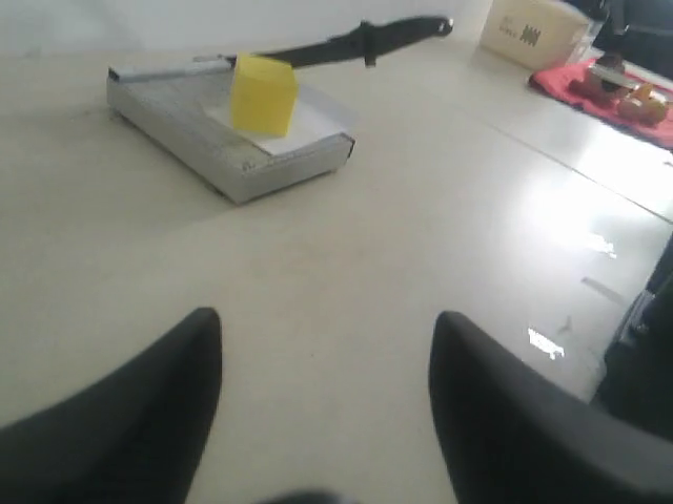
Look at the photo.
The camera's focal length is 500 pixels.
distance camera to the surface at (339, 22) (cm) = 102.9
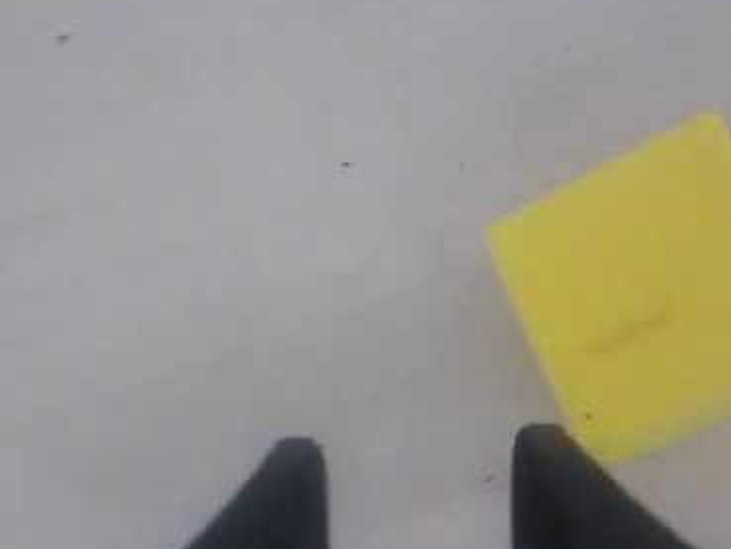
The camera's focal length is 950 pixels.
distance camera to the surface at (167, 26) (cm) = 36.9
